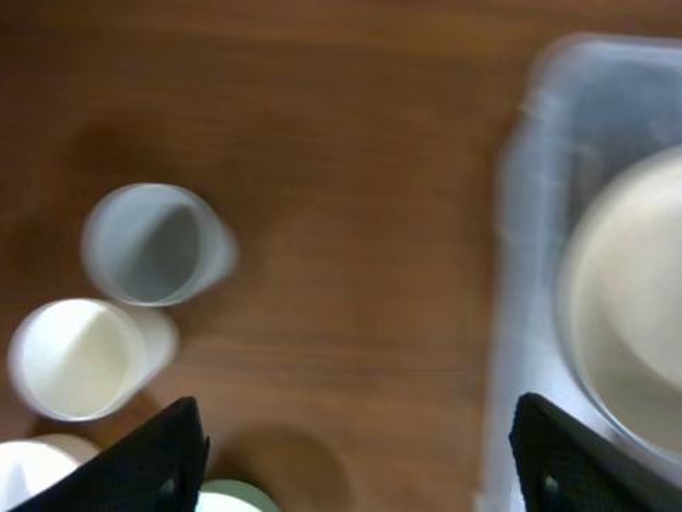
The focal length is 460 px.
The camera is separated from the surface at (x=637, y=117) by 356 millimetres.
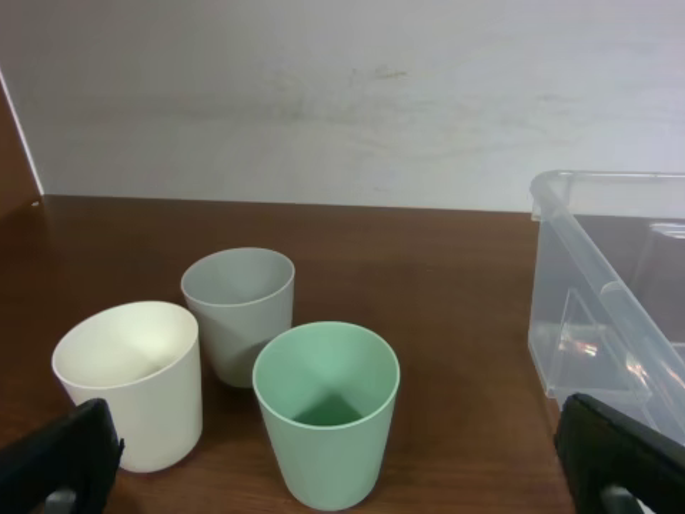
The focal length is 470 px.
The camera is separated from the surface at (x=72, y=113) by 638 millimetres.
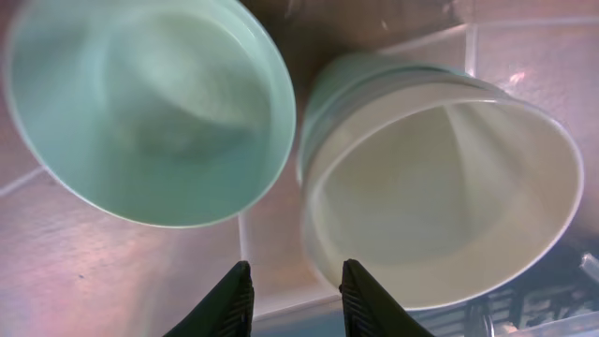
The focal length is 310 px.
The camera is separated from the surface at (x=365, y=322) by 66 millimetres.
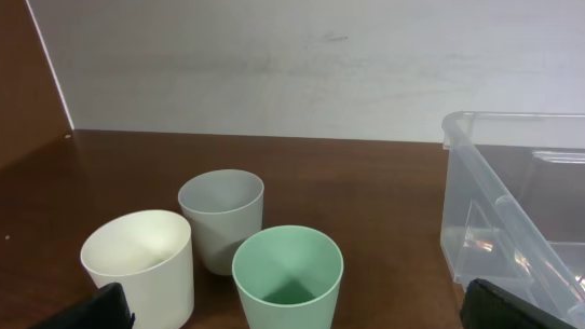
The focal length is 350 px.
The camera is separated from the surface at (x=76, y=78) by 669 millimetres.
